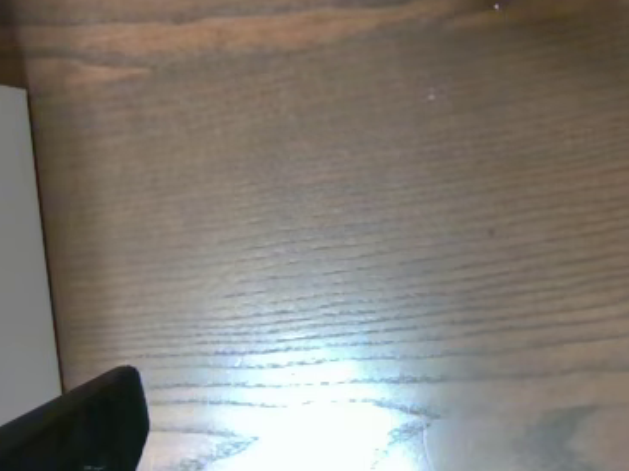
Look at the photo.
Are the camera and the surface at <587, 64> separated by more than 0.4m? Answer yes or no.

No

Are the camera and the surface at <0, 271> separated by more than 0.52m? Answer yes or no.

No

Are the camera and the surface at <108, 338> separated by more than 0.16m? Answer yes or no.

Yes

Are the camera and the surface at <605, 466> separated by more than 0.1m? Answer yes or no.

Yes

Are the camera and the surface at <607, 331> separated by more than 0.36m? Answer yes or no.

No

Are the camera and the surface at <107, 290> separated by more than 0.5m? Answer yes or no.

No

